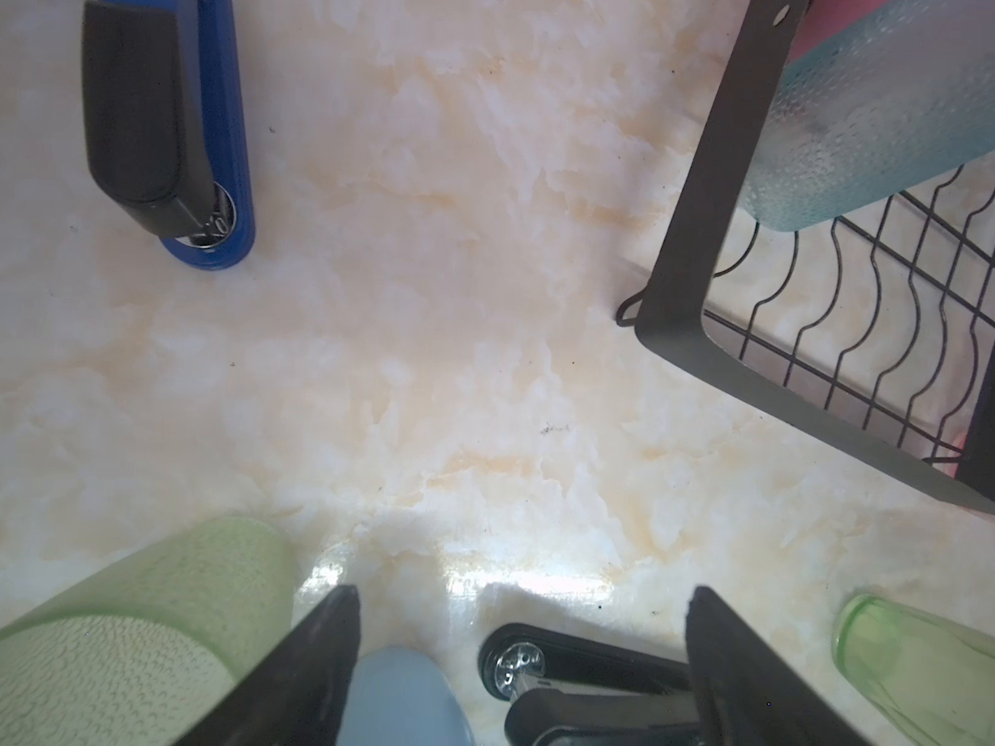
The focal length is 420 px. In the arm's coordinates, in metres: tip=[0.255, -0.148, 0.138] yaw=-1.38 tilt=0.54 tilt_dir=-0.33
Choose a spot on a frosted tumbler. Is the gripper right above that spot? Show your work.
Frosted tumbler: at (938, 79)
Going straight down, the gripper lands at: (443, 475)
Gap right in the picture ≈ 0.170 m
Gap up in the picture ≈ 0.152 m
Picture right, in the arm's axes = (cos(yaw), sin(yaw)) = (cos(-1.38), sin(-1.38)) = (0.190, -0.982)
Picture up, in the arm's axes = (-sin(yaw), cos(yaw)) = (0.982, 0.190)
Move = gap right × picture right + gap up × picture up = 0.170 × (0.190, -0.982) + 0.152 × (0.982, 0.190) = (0.182, -0.138) m
Target = tip + move = (0.255, -0.148) + (0.182, -0.138) = (0.437, -0.286) m
Distance to move = √(0.182² + (-0.138)²) = 0.228 m
Lined up (within 0.02 m)? 0.228 ≥ 0.02, so no
